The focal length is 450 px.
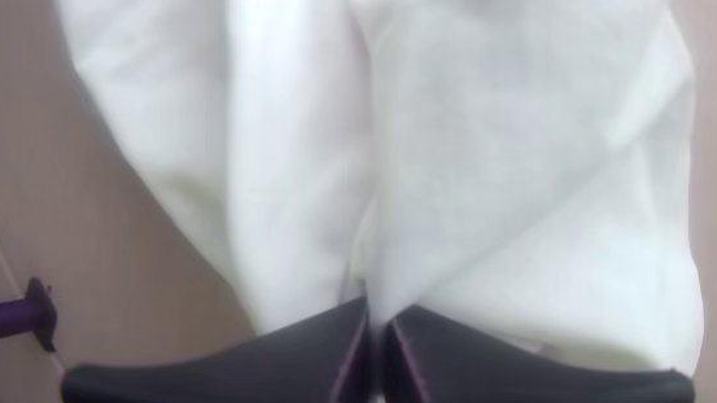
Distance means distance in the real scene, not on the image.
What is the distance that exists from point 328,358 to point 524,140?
3.60 inches

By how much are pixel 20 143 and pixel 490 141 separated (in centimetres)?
38.7

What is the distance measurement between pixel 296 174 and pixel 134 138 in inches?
3.54

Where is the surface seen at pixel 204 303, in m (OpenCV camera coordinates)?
(-0.084, 0.056, 0.228)

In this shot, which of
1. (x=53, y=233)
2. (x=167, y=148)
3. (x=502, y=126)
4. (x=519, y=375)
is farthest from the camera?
(x=53, y=233)

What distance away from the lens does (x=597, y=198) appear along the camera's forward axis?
0.136 m

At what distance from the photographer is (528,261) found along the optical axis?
0.426 feet

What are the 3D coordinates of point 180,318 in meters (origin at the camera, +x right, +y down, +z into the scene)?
(-0.102, 0.067, 0.236)

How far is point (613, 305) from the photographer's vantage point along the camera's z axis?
130 mm

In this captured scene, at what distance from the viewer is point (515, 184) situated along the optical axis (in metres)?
0.122

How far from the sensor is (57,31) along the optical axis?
284 mm

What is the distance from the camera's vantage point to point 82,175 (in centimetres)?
26.7

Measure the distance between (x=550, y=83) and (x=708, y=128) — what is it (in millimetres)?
81

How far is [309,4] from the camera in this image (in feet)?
0.469

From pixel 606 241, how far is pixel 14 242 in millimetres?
440

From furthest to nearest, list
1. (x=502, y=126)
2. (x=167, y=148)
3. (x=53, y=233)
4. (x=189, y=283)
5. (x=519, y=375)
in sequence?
1. (x=53, y=233)
2. (x=189, y=283)
3. (x=167, y=148)
4. (x=502, y=126)
5. (x=519, y=375)

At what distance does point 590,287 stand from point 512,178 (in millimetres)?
48

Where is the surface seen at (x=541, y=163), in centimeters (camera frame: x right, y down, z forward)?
(5.5, -1.1, 12.6)

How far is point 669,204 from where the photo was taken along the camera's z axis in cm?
14.0

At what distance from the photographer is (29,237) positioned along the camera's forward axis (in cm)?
30.5

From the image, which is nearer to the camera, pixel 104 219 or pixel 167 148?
pixel 167 148

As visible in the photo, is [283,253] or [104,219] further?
[104,219]

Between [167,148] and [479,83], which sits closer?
[479,83]
